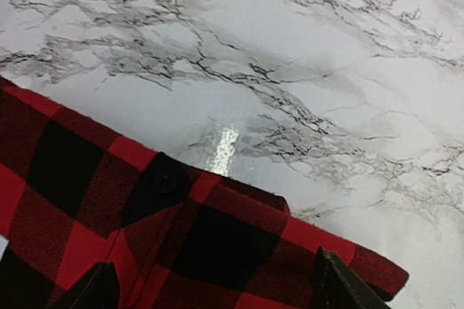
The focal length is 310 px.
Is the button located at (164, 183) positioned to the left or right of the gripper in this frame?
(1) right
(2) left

2

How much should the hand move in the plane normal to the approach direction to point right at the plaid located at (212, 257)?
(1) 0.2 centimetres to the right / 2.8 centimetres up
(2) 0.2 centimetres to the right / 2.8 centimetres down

2

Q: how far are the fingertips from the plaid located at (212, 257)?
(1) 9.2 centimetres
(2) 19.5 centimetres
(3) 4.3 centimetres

3

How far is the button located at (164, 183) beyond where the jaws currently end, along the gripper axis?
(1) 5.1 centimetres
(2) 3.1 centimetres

1

